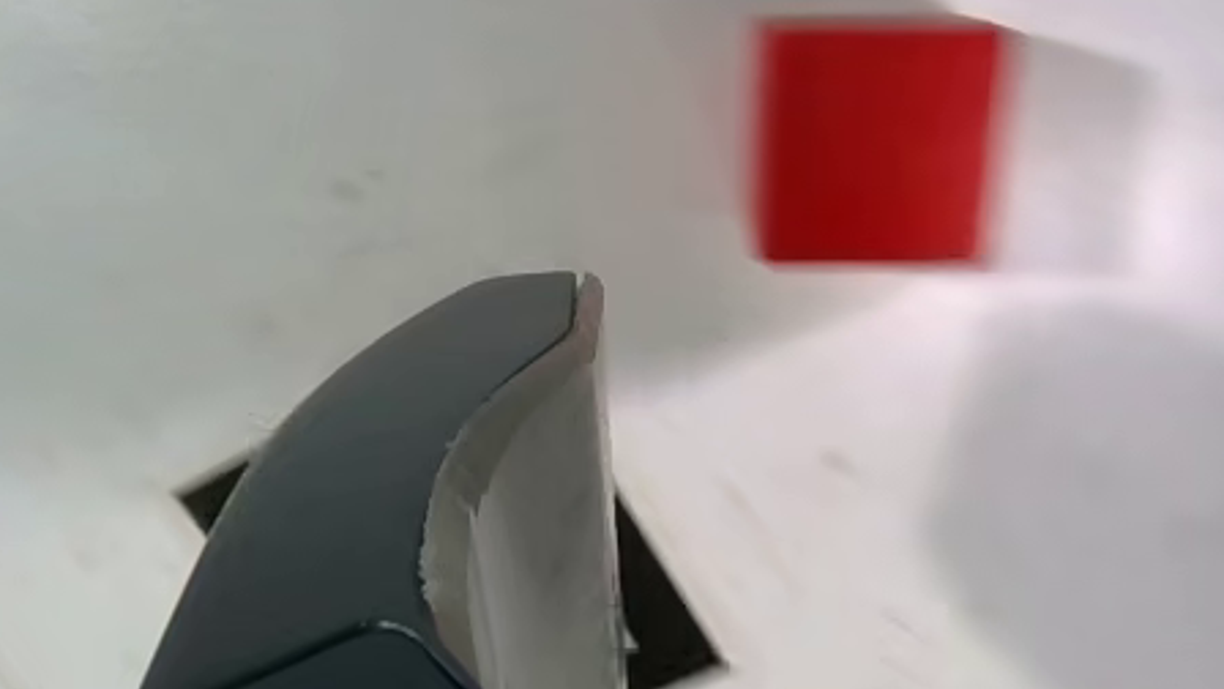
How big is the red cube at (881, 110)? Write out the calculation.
Physical size ≈ 3.9 cm
Endpoints: (881, 25), (881, 261)
Size in pixels = 261 − 25 = 236 px
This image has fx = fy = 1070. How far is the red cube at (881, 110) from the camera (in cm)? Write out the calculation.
Distance from the camera = focal length × physical size ÷ size in pixels = 1070 × 3.9 ÷ 236 = 17.7 cm
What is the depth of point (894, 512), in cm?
24.8
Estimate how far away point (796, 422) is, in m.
0.24
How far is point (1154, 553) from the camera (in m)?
0.25
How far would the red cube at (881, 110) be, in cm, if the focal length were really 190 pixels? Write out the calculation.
Distance from the camera = focal length × physical size ÷ size in pixels = 190 × 3.9 ÷ 236 = 3.1 cm
